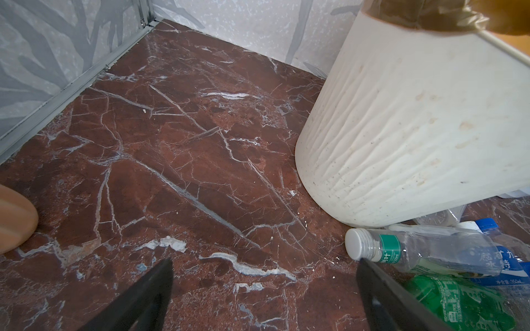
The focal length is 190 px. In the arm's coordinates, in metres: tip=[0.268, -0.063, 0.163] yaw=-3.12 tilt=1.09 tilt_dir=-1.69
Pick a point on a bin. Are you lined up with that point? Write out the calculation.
Bin: pixel (402, 129)
Where the gripper would land, going straight down: (226, 289)
Offset right in the picture ≈ 0.119 m
Offset up in the picture ≈ 0.101 m
Picture right, in the arm's axes = (cos(yaw), sin(yaw)) = (cos(-3.12), sin(-3.12)) = (-1.000, -0.022)
Picture up, in the arm's axes = (-sin(yaw), cos(yaw)) = (0.022, -1.000)
Move = offset right * picture right + offset up * picture up = 0.119 * (-1.000, -0.022) + 0.101 * (0.022, -1.000) = (-0.117, -0.104) m
Target = tip + move = (0.268, -0.063) + (-0.117, -0.104) = (0.151, -0.167) m
Distance to move = sqrt((-0.117)^2 + (-0.104)^2) = 0.157 m
Lined up (within 0.02 m)? 0.157 >= 0.02, so no
